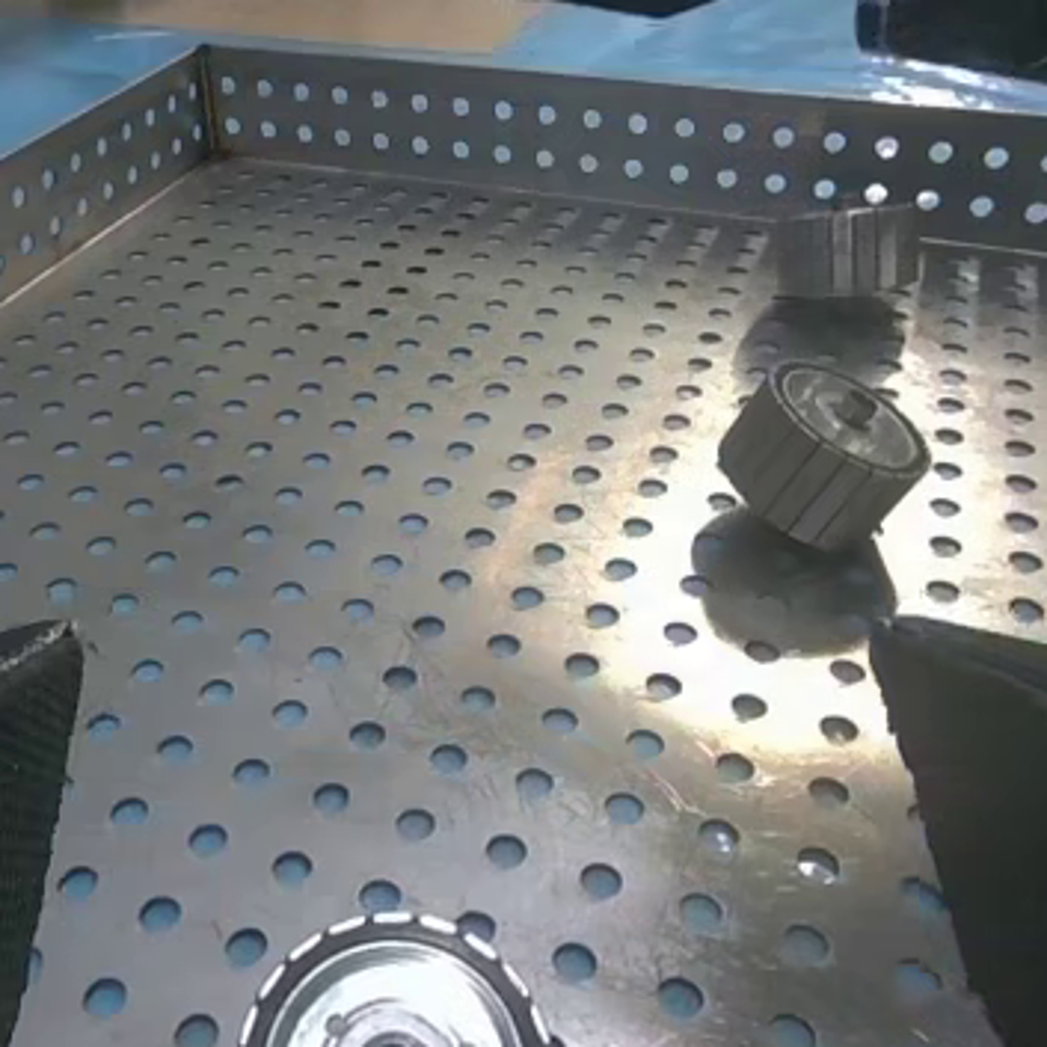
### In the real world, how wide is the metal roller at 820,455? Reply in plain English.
My estimate is 0.034m.

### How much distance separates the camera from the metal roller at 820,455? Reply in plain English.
It's roughly 0.221m from the lens.

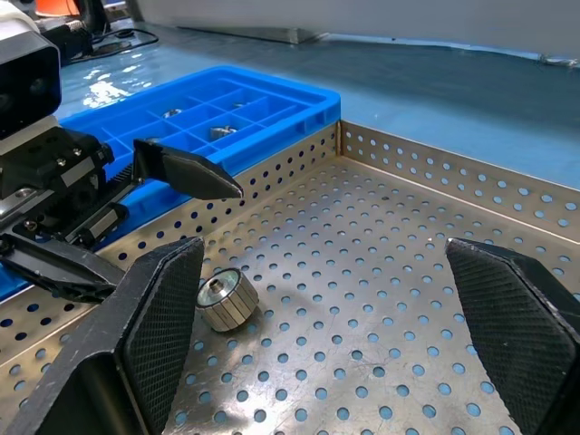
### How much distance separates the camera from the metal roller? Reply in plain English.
It's roughly 0.208m from the lens.

